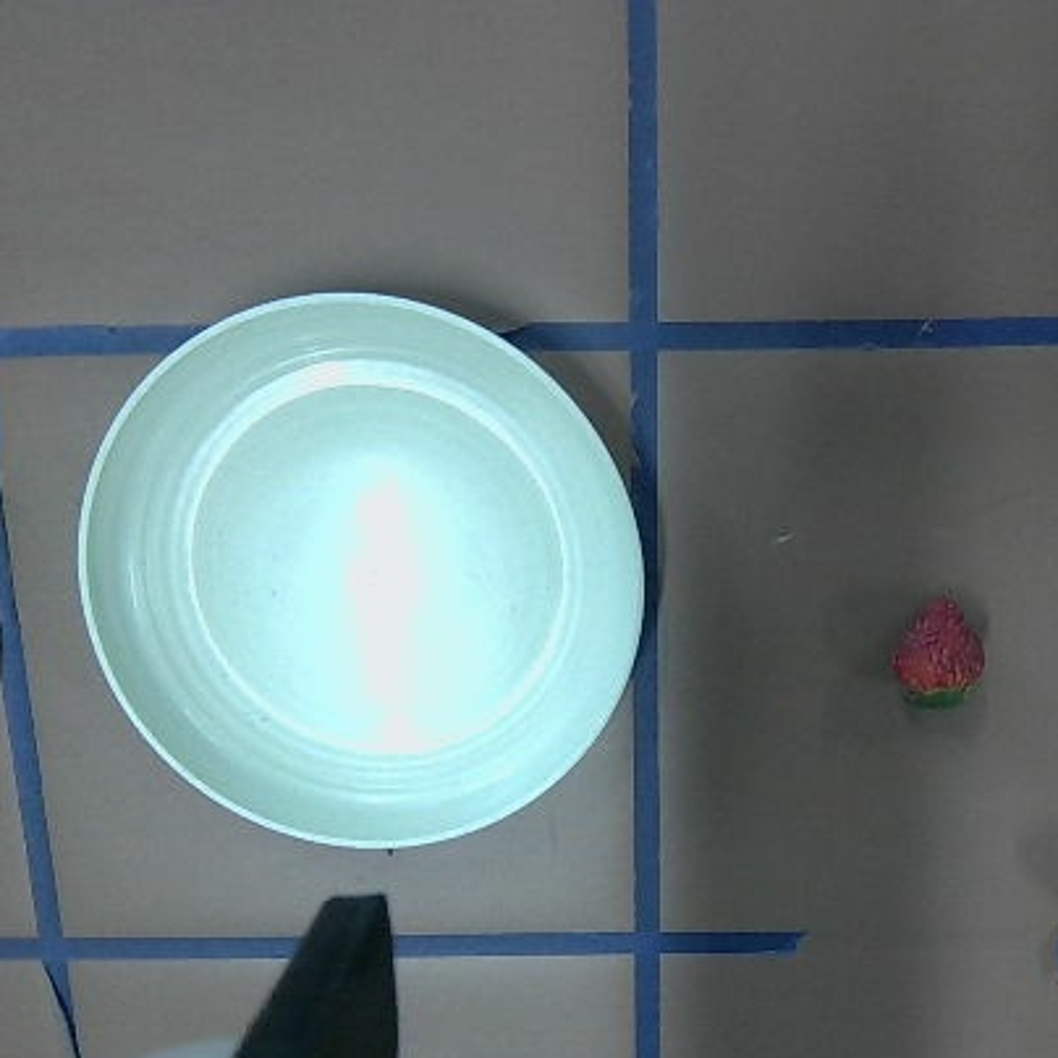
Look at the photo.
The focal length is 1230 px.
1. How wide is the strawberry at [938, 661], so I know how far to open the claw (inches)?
The strawberry at [938, 661]: about 1.2 inches.
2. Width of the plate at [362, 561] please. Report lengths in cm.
Around 19.7 centimetres, I'd say.
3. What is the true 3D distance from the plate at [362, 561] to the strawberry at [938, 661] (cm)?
Around 21.1 centimetres, point to point.
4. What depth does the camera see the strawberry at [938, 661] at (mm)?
That's 437 millimetres.
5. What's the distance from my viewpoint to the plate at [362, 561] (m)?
About 0.447 metres from the camera.
